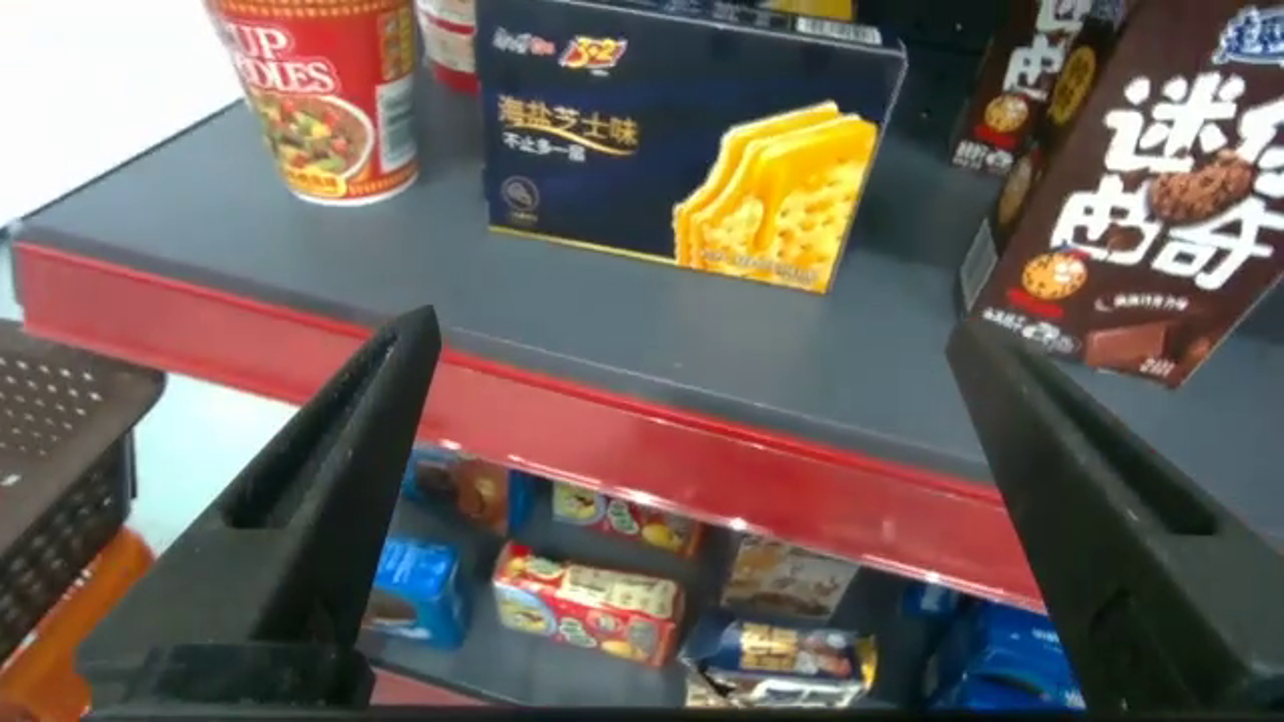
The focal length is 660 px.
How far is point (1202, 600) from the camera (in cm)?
6.7
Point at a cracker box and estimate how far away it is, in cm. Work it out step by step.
Position in the image: (683, 151)
Opposite edges: (483, 110), (871, 163)
Apparent size = √((871 − 483)² + (163 − 110)²) = 392 px
Real size ≈ 15.7 cm
Distance = focal length × real size / apparent size = 660 × 15.7 / 392 = 26.4 cm
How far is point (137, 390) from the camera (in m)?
0.289
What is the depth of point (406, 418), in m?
0.110
